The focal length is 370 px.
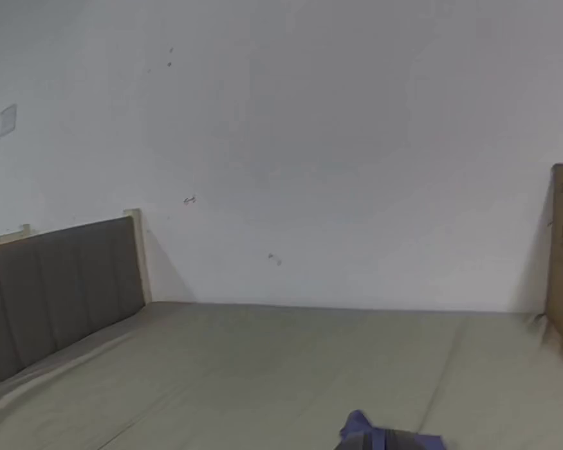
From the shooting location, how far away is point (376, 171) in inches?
43.68

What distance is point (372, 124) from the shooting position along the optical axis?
110.1cm

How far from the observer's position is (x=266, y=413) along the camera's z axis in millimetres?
615

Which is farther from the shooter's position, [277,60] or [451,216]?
[277,60]

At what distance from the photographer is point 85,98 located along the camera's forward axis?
1.55 metres

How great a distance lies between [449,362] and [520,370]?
0.546ft

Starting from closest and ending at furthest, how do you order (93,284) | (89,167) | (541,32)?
(541,32)
(93,284)
(89,167)

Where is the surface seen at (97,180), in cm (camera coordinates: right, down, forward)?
(-83.7, -21.9, 155.7)

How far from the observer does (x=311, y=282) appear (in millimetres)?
1223

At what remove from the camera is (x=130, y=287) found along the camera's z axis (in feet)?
4.50

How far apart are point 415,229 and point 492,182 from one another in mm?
285

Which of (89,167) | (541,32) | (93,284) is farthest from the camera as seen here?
(89,167)

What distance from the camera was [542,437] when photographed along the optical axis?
16.09 inches

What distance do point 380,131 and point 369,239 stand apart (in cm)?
34.5

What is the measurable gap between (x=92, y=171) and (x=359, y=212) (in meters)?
1.21

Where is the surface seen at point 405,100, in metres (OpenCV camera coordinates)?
(0.363, -0.397, 1.055)

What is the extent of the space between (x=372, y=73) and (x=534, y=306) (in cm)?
92.3

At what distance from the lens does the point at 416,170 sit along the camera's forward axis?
106.4cm

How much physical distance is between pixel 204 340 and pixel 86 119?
120.6 cm

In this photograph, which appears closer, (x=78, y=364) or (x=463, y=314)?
(x=78, y=364)

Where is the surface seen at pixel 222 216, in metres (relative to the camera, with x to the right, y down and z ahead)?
(-0.215, -0.032, 1.327)

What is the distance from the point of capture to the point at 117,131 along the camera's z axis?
4.873 ft
